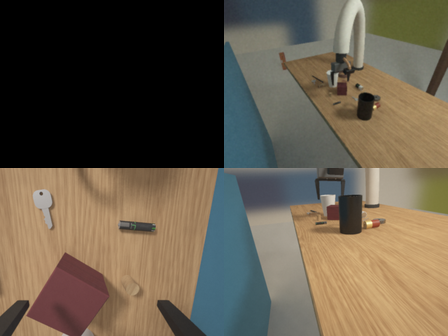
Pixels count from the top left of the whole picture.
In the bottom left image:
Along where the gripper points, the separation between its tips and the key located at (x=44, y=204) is 84 mm.
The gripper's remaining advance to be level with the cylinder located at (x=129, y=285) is 61 mm.
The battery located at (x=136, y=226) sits 161 mm from the camera.
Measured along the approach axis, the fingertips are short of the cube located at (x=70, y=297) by 25 mm.
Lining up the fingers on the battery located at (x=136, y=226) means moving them 51 mm to the right and 43 mm up.
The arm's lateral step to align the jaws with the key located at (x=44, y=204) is 56 mm to the left.
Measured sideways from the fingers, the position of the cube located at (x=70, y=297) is 21 mm to the left.
